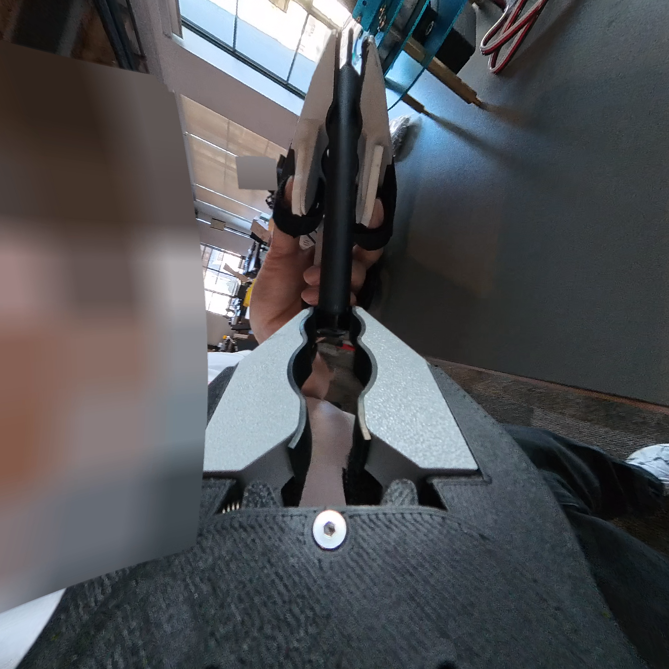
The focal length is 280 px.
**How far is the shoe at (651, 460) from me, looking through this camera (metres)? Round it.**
0.81 metres

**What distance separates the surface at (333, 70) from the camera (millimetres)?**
141 millimetres

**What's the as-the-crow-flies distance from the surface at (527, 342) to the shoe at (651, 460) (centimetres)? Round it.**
115 centimetres

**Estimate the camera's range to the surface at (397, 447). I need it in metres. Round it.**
0.07 metres

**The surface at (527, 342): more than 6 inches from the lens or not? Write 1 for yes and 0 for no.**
0

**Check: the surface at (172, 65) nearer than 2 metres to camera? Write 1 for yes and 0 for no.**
0

